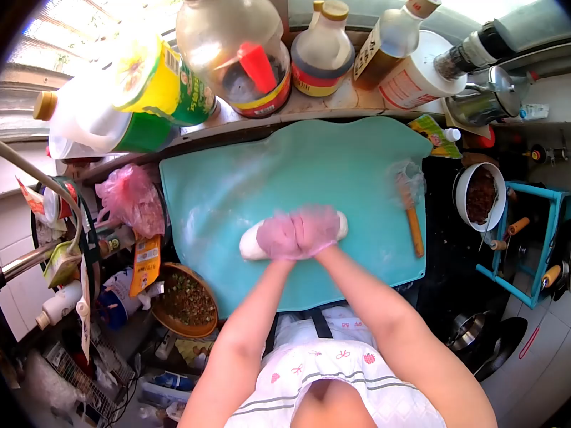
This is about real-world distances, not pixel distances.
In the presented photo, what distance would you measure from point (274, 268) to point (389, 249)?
324 mm

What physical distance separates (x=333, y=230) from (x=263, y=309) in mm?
226

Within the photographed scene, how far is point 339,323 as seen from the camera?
53.1 centimetres

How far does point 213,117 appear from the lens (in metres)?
0.374

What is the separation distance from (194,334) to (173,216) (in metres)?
0.360

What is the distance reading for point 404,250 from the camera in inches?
21.39

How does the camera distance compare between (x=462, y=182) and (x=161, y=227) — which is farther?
(x=161, y=227)

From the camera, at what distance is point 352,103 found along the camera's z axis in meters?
0.360

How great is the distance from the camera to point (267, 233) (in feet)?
1.495

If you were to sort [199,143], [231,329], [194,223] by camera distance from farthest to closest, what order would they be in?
[194,223], [199,143], [231,329]

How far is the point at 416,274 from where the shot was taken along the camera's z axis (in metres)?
0.558

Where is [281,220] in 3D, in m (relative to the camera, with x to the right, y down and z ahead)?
(-0.009, 0.013, 0.448)

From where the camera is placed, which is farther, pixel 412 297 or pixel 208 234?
pixel 412 297

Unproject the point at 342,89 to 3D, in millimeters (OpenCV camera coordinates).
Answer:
(101, -233, 353)

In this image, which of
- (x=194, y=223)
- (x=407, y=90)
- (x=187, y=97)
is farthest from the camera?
(x=194, y=223)

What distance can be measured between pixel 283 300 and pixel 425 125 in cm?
50.8

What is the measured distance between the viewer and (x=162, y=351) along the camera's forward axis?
75.9 centimetres

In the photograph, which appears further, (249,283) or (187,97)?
(249,283)

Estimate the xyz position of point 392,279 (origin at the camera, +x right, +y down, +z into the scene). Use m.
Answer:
(0.309, 0.191, 0.563)

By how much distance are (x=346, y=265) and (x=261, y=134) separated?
1.065 feet

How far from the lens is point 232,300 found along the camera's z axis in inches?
22.29

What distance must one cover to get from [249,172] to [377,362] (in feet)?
1.405

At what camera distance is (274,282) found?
1.397 feet
